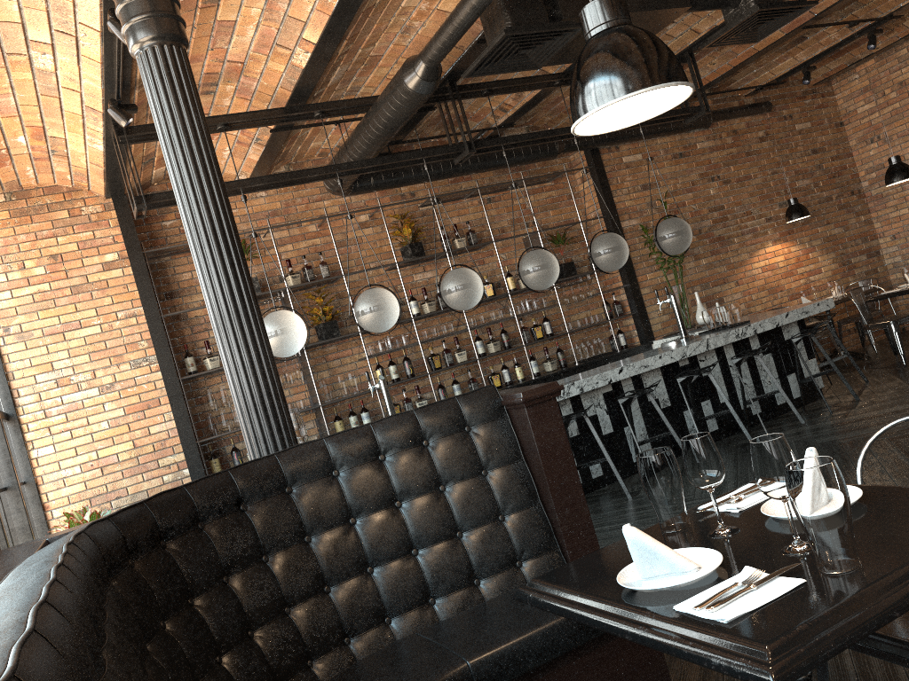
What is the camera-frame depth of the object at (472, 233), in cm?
834.9
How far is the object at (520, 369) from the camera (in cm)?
835.7
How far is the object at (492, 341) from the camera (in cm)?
826.3
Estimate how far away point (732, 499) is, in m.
2.13
